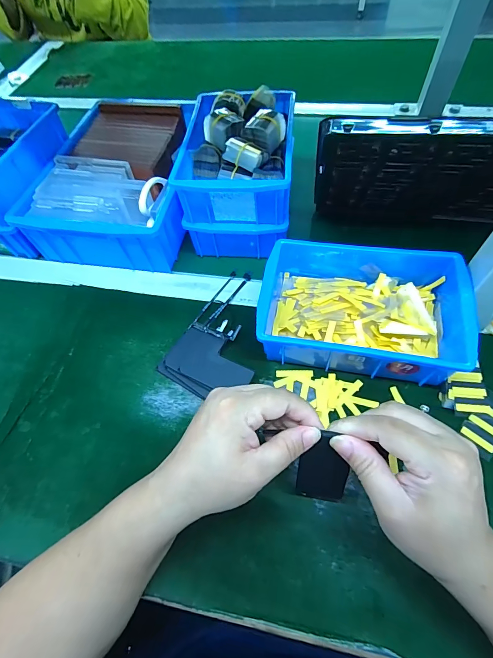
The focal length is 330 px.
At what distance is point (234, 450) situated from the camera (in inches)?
7.94

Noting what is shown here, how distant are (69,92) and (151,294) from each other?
66.3 cm

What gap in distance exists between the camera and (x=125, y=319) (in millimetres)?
424

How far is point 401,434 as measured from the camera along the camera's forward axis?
7.80 inches

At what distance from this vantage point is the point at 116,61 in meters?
0.83

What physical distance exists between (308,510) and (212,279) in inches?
11.45

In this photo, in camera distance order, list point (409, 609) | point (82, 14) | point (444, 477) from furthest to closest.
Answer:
point (82, 14)
point (409, 609)
point (444, 477)

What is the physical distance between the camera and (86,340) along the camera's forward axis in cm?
40.7

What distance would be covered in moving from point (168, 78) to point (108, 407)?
799 millimetres

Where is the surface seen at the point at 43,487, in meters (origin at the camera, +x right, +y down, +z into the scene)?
(-0.197, 0.154, 0.324)

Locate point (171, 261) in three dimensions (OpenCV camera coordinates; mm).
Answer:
(-101, -91, 450)

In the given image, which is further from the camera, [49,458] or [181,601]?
[49,458]

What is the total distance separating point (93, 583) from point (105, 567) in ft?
0.04

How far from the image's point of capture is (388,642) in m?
0.25

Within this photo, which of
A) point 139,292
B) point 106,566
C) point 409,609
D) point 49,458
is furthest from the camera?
point 139,292

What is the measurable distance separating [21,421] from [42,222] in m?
0.24

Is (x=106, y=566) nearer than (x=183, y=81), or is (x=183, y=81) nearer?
(x=106, y=566)

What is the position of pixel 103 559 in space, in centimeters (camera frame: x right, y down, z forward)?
(-9.1, 14.6, 21.1)

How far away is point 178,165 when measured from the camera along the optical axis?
388 millimetres

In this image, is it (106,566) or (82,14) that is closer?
(106,566)

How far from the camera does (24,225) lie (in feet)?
1.38

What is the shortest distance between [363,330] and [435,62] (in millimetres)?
515

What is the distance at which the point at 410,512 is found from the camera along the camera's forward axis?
0.19 meters
